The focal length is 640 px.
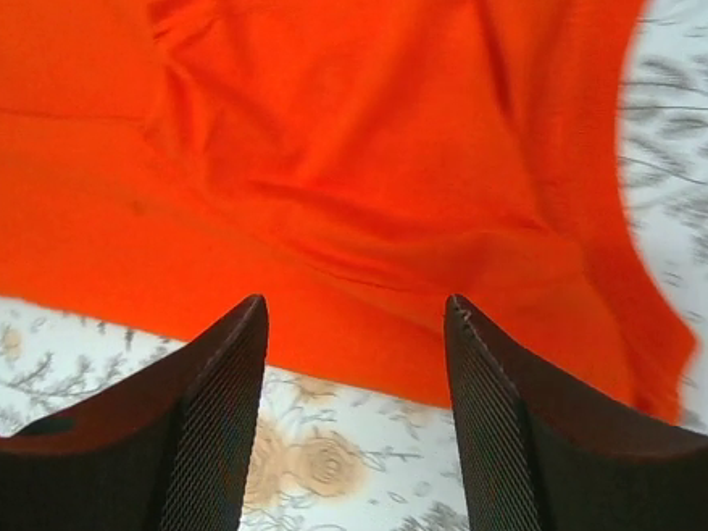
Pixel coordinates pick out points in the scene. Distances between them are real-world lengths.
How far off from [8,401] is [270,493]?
0.530 feet

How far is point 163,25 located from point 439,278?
18.6 centimetres

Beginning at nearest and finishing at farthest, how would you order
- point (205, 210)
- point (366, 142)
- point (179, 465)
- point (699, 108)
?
point (179, 465)
point (699, 108)
point (366, 142)
point (205, 210)

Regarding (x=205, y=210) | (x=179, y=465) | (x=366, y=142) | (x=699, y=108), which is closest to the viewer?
(x=179, y=465)

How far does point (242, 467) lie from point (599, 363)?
0.481 ft

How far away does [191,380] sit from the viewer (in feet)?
0.308

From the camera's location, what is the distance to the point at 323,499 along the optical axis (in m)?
0.288

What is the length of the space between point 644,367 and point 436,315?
80mm

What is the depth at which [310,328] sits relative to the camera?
0.284 metres

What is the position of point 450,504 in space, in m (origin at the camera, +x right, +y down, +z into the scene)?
(0.040, 0.099, 0.269)

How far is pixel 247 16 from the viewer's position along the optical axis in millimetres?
292

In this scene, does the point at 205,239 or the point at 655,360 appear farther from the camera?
the point at 205,239

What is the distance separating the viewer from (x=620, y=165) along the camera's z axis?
24.2cm

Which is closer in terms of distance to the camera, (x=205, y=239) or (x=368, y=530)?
(x=368, y=530)

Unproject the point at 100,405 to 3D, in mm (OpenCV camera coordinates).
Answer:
(-33, 18, 85)

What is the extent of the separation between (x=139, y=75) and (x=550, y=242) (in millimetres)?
215

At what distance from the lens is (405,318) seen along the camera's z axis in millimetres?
266

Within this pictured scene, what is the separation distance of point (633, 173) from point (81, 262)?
0.868 feet

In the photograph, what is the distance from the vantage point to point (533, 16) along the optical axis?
0.244m

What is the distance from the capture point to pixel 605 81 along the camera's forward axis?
239 millimetres

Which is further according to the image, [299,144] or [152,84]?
[152,84]

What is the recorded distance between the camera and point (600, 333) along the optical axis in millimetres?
223

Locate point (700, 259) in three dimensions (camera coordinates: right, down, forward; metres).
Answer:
(0.130, -0.003, 0.235)
